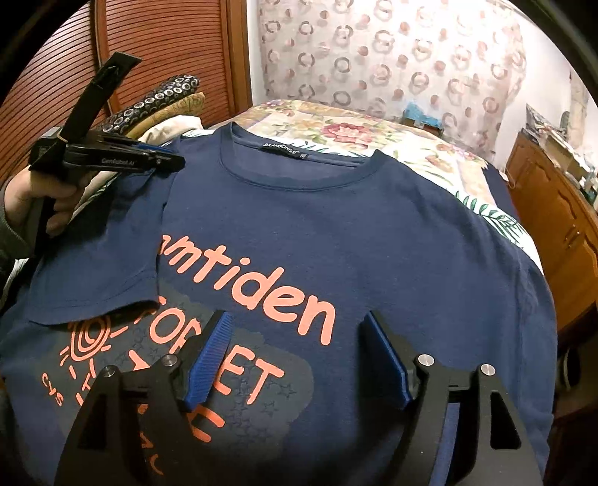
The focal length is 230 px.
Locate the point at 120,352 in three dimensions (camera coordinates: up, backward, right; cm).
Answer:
(-5.7, -9.6, -10.3)

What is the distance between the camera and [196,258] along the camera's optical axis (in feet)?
0.462

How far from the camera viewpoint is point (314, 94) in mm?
1640

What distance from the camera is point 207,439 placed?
0.245 feet

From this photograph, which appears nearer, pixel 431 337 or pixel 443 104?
pixel 431 337

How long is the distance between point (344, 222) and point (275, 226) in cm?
4.8

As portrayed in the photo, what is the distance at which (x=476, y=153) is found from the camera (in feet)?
4.379

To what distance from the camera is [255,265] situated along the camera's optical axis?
13.8cm

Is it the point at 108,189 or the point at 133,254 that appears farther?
the point at 108,189

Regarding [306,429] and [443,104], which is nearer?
[306,429]

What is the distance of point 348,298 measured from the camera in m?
0.124

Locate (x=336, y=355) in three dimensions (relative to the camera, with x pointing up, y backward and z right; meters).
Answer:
(-0.049, -0.105, 0.019)

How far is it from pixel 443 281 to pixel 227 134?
0.266 metres

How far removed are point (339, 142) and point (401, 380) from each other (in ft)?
2.984

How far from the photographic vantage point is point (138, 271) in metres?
0.130

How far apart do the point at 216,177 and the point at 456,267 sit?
212 millimetres

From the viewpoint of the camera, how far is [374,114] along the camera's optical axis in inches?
62.23

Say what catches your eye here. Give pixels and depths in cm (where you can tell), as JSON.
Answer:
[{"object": "louvred door", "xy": [150, 45]}, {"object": "navy T-shirt", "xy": [336, 209], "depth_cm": 16.8}]
